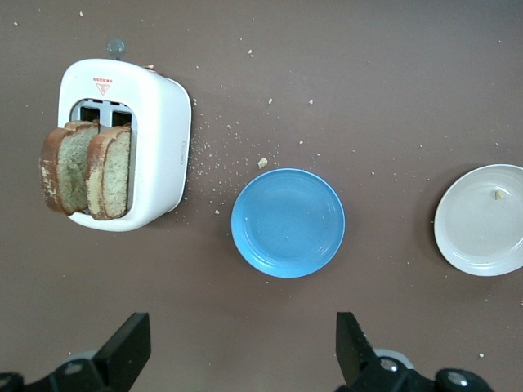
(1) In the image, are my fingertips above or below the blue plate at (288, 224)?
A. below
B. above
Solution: A. below
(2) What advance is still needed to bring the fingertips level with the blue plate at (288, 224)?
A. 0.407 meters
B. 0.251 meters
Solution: A. 0.407 meters
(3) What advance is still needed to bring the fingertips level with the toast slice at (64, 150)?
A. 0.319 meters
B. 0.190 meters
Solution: B. 0.190 meters
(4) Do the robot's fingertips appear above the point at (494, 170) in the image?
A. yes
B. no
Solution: B. no
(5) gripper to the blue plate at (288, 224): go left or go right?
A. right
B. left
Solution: A. right
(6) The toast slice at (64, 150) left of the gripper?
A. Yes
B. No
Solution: A. Yes
